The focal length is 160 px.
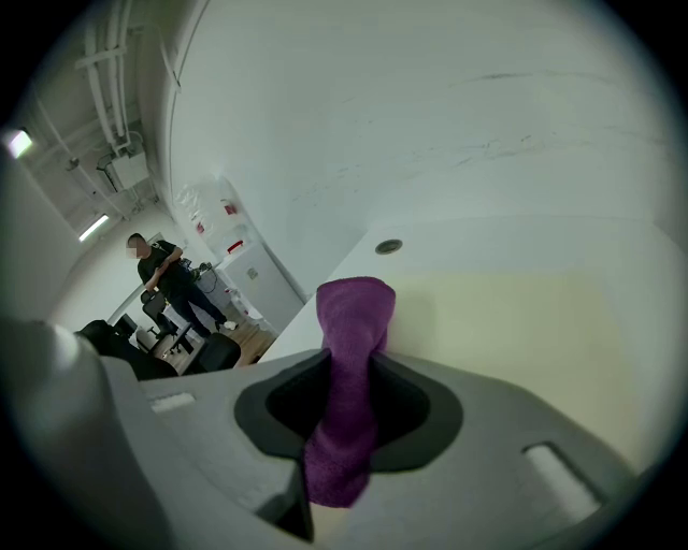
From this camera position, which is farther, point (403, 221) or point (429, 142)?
point (403, 221)

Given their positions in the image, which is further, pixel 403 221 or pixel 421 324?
pixel 403 221

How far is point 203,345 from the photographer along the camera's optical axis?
69.1 cm

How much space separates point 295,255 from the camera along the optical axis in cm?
85.5

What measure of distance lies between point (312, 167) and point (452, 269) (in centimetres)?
49.7

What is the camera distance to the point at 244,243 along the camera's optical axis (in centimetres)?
91.2

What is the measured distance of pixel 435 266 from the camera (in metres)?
0.267

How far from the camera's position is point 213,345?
2.644 ft

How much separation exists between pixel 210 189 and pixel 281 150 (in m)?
0.614

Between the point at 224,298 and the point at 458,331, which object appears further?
the point at 224,298

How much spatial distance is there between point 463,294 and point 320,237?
1.853ft

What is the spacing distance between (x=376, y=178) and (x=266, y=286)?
0.903 meters

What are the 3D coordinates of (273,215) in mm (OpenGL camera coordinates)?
(-353, 276, -735)

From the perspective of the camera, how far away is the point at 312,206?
1.899ft

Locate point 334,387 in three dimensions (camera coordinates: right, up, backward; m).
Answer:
(-0.006, -0.071, -0.086)

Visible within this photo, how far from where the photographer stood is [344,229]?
57.0 cm

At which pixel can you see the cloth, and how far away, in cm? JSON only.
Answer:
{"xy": [353, 322], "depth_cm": 10.3}

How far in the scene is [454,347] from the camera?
155 millimetres
